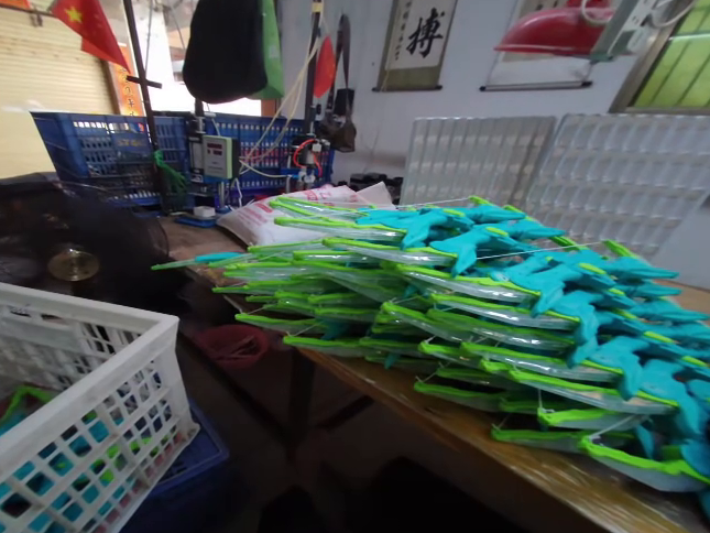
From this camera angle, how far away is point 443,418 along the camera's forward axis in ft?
1.71

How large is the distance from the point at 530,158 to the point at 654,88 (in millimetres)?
1447

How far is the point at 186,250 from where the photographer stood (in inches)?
42.57

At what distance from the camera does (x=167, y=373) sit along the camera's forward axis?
0.55m

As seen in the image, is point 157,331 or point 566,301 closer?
point 157,331

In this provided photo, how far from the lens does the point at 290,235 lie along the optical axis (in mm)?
1072

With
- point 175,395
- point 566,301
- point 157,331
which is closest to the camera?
point 157,331

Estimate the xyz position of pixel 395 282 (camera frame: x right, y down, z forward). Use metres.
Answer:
(0.061, 0.038, 0.561)

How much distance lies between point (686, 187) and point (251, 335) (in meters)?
1.50

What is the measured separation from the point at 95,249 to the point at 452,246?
1.77m

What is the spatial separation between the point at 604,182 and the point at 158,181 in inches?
59.53

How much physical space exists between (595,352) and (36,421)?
0.69 meters

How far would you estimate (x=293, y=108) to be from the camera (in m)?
1.65

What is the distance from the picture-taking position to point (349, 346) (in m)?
0.60

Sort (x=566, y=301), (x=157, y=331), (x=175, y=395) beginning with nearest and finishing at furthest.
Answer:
(x=157, y=331)
(x=566, y=301)
(x=175, y=395)

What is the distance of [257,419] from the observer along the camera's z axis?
117.1 centimetres

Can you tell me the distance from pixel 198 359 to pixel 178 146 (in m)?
1.18

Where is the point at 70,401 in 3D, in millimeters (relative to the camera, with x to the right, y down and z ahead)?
(-332, 208, 349)

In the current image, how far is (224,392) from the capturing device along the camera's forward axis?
1.26 m

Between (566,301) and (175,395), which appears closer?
(566,301)

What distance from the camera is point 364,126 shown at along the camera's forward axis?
292.2 centimetres

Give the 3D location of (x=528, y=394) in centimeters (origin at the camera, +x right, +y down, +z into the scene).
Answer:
(26.3, 26.3, 54.8)
